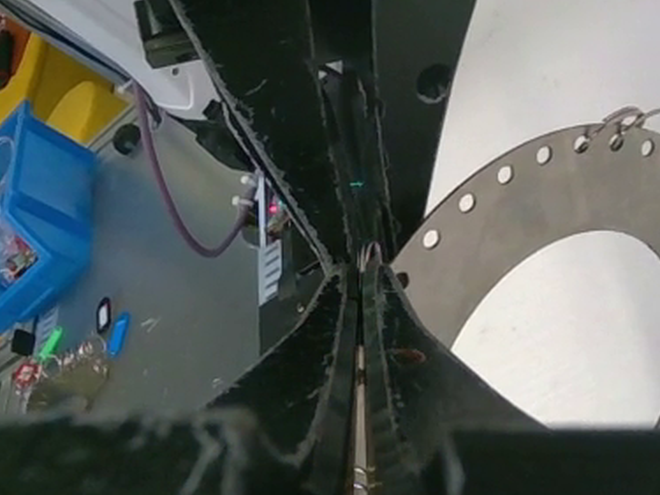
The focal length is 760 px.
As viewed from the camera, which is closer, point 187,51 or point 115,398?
point 187,51

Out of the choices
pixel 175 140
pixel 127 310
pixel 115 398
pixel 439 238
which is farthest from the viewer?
pixel 175 140

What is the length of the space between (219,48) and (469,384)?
0.236 feet

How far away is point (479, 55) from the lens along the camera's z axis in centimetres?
57.8

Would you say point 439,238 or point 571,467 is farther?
point 439,238

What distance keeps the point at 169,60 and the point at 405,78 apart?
80 millimetres

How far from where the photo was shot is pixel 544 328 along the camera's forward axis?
44.2cm

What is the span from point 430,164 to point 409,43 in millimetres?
32

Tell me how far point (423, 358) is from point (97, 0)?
45.6 cm

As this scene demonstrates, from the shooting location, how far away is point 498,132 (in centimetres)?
53.0

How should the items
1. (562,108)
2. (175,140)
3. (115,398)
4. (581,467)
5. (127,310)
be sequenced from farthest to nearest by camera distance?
(175,140), (127,310), (115,398), (562,108), (581,467)

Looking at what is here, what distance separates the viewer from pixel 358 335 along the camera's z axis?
0.350 ft

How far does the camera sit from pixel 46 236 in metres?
0.862

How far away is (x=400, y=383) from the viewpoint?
0.088 metres

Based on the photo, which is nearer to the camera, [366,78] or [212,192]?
[366,78]

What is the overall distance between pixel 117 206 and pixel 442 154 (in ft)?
1.606

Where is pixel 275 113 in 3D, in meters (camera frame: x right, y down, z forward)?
(-0.010, -0.026, 0.144)

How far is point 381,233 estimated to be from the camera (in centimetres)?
17.1

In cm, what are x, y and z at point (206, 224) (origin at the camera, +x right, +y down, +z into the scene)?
(-12.0, -2.4, 75.6)

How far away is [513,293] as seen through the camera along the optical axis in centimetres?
46.7

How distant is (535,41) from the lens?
0.541 meters

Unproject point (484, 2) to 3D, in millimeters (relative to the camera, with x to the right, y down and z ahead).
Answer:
(127, -199, 600)

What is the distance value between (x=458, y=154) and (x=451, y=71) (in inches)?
16.19
